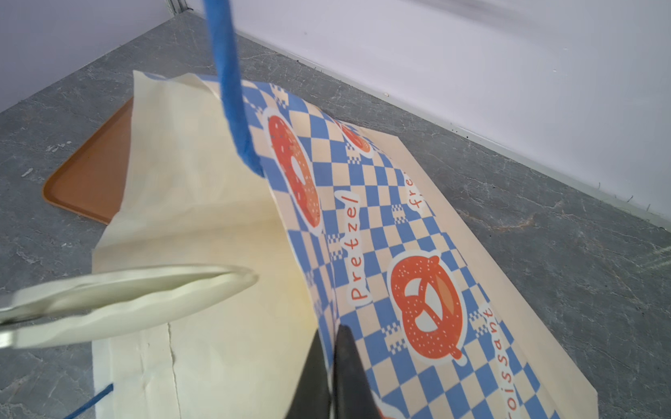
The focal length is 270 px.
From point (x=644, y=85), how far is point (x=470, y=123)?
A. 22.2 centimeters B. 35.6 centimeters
A
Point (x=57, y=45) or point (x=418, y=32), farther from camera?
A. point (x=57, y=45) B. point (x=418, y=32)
A
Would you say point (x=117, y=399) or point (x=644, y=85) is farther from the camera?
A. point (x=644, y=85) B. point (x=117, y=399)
A
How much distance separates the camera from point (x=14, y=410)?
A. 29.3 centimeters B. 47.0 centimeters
A
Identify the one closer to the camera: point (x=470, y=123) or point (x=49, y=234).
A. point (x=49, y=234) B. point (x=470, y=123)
A
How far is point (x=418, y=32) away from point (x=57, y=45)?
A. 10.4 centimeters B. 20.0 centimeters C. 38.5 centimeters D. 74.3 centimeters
D
